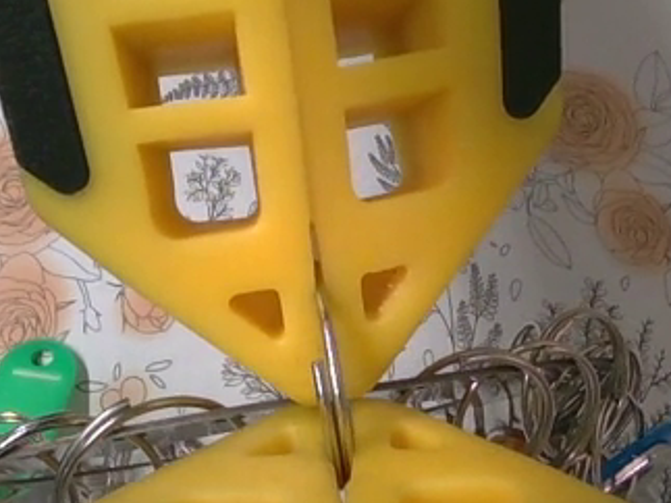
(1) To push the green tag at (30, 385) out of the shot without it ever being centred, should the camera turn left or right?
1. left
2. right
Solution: 2. right
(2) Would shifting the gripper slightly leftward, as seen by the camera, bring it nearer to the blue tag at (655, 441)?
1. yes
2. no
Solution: 2. no
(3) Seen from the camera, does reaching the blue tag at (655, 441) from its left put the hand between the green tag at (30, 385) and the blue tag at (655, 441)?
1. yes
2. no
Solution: 1. yes
